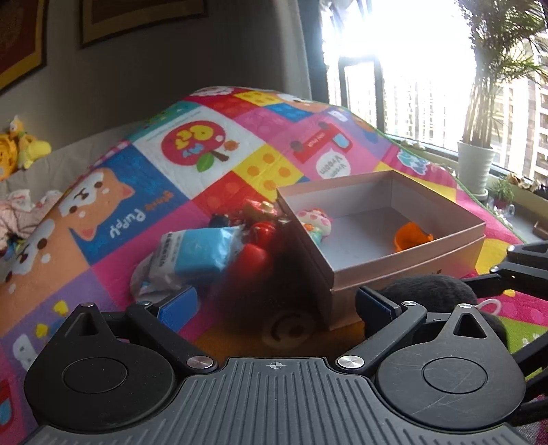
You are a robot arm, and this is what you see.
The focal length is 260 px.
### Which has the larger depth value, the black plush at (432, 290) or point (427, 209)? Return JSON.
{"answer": "point (427, 209)"}

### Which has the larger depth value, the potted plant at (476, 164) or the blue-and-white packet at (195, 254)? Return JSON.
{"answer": "potted plant"}

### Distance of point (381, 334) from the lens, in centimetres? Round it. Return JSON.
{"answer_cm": 7}

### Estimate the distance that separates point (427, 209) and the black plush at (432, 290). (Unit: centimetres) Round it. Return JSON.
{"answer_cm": 22}

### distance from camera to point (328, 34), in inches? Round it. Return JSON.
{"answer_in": 95}

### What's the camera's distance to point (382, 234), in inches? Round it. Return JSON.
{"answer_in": 13}

